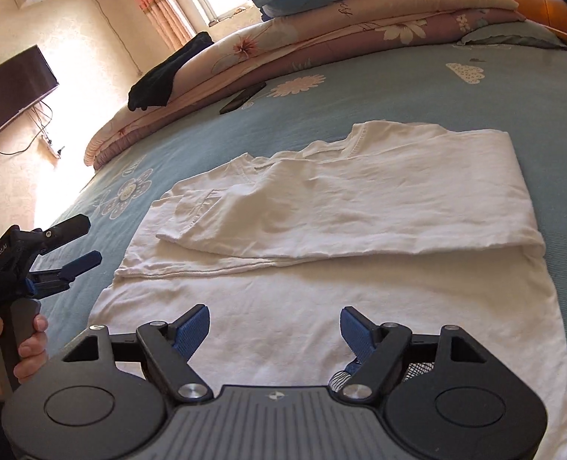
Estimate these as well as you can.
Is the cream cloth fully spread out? No, partly folded over
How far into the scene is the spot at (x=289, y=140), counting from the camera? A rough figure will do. about 408 millimeters
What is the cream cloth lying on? It is lying on a bed with a blue-green floral sheet.
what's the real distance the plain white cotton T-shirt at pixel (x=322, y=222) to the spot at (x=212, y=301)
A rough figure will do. about 124 millimeters
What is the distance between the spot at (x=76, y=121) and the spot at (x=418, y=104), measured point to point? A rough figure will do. about 2155 millimeters
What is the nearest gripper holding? It is not holding anything.
